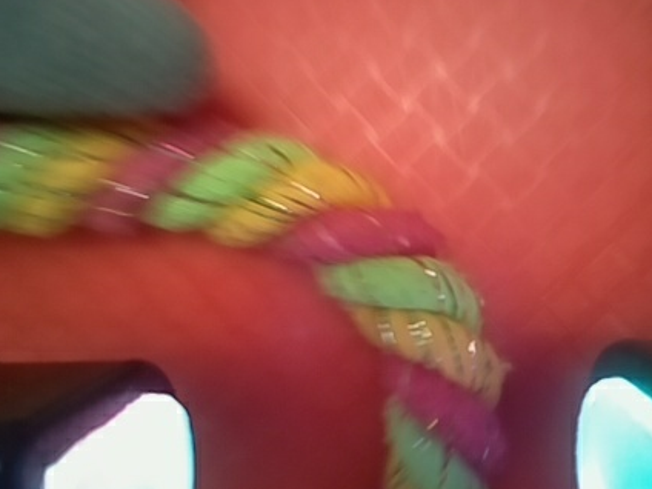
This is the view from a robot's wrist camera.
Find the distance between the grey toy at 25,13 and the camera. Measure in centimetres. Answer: 5.7
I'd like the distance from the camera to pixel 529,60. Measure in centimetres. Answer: 8.2
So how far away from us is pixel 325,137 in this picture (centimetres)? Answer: 8.7
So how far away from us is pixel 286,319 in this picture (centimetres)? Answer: 9.1
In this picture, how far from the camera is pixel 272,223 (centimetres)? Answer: 7.7
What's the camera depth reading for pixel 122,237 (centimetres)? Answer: 9.3
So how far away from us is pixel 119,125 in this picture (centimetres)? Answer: 7.5
